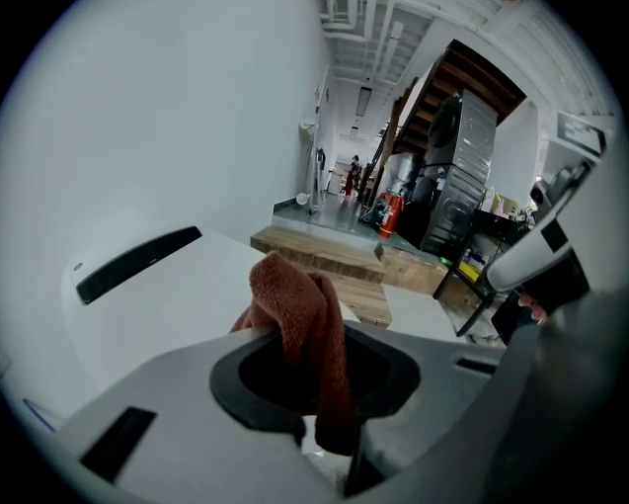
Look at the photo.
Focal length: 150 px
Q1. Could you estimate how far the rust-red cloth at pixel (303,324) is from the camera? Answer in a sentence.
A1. From the lens, the rust-red cloth at pixel (303,324) is about 8.1 cm away.

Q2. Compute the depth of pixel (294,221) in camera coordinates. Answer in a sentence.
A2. The camera is separated from pixel (294,221) by 130.9 cm.

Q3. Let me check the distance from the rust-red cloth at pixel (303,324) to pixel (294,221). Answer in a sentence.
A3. The rust-red cloth at pixel (303,324) and pixel (294,221) are 127.9 cm apart.

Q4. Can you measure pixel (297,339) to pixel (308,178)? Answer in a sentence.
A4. distance from pixel (297,339) to pixel (308,178) is roughly 228.0 cm

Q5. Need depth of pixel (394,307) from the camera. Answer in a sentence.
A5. Pixel (394,307) is at a depth of 97.8 cm.

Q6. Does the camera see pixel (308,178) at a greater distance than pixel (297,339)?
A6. Yes.

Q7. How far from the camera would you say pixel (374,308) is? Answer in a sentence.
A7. In this image, the depth of pixel (374,308) is roughly 80.1 cm.

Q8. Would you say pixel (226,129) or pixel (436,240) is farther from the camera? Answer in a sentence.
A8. Between pixel (436,240) and pixel (226,129), the one that lies farther from the camera is pixel (436,240).

